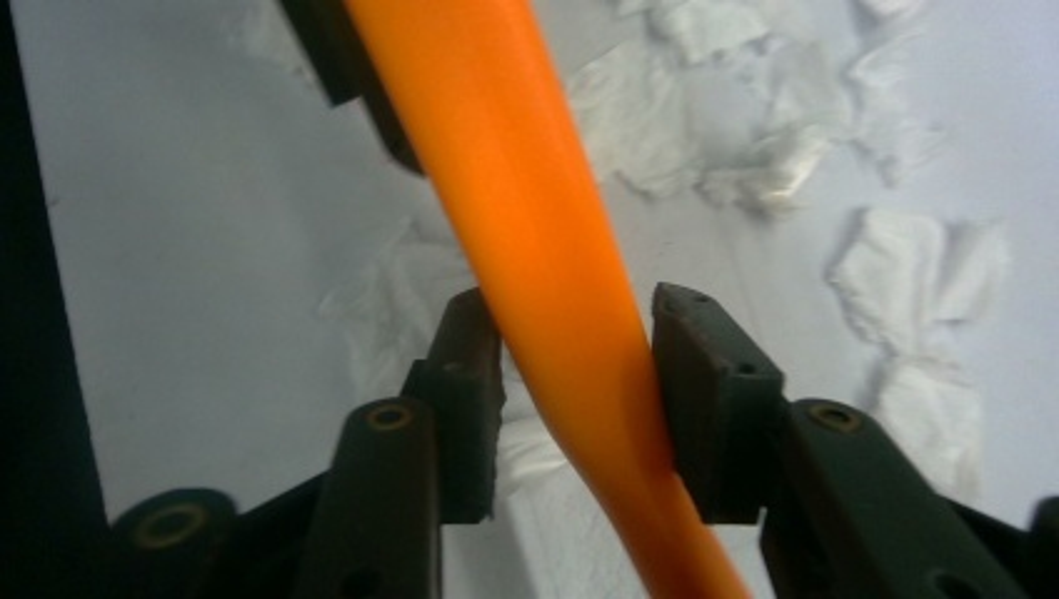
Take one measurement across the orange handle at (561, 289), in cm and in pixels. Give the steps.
Real size: about 2.0 cm
Endpoints: (498, 320), (620, 262)
Apparent size = sqrt((620 - 498)^2 + (320 - 262)^2) = 135 px
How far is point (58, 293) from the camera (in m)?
0.15
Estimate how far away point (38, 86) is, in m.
0.15
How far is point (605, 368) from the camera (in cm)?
8.3
